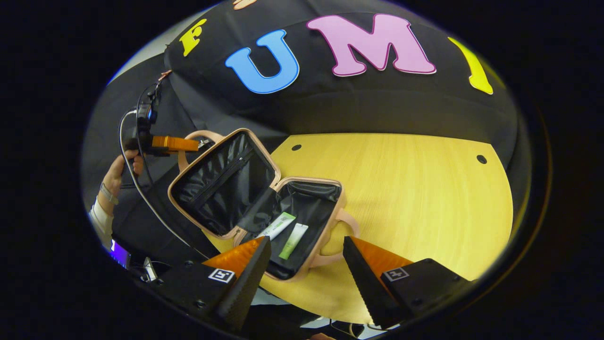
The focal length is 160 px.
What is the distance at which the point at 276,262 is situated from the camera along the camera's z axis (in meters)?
0.325

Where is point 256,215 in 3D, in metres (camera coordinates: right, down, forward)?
(-0.131, 0.131, 0.395)

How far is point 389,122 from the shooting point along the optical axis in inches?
21.10

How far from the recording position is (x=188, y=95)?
1.869 ft

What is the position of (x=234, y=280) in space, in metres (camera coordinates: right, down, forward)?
(-0.042, 0.074, 0.063)

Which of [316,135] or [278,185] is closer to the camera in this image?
[278,185]

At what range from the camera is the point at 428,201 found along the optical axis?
0.309 m

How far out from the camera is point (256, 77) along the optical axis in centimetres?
52.9

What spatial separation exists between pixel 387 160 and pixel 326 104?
36.6 cm

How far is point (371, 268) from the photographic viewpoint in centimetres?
7.9

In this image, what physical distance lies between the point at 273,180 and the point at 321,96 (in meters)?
0.436

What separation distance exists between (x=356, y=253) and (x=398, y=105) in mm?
597

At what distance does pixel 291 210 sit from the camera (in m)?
0.444

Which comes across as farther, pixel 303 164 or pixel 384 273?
pixel 303 164

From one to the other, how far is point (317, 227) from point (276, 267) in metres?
0.163

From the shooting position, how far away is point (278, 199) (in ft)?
1.523

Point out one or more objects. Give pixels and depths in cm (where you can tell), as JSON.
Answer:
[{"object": "green tube", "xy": [293, 241], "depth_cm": 35.2}, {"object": "raised lid", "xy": [220, 182]}, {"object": "white tube", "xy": [277, 225], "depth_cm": 39.8}, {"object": "open suitcase", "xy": [264, 199], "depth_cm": 43.1}, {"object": "yellow tabletop", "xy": [415, 199], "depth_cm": 33.9}]

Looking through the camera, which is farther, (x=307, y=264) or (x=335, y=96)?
(x=335, y=96)
